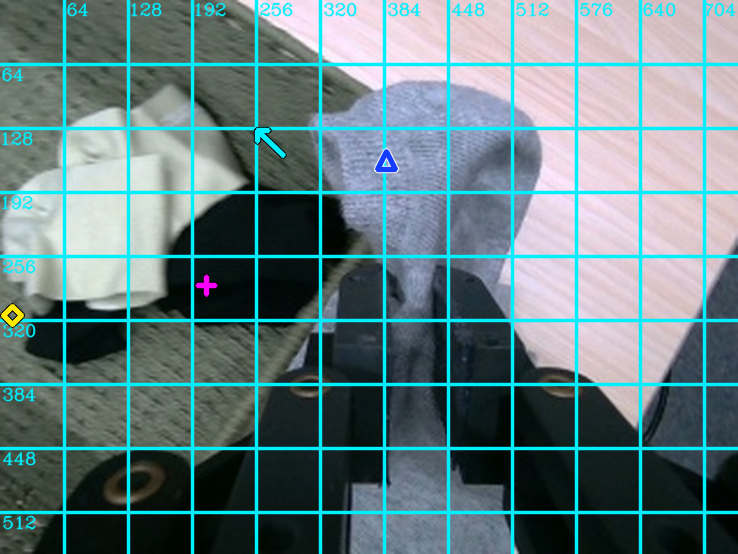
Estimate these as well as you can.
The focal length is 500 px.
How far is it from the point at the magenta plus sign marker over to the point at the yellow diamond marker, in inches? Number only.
5.2
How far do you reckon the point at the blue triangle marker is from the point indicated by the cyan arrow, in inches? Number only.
9.7
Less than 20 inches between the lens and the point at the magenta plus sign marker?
Yes
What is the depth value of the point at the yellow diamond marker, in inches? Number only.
11.5
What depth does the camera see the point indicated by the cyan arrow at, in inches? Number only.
12.4
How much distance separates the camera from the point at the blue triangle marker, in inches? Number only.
3.6
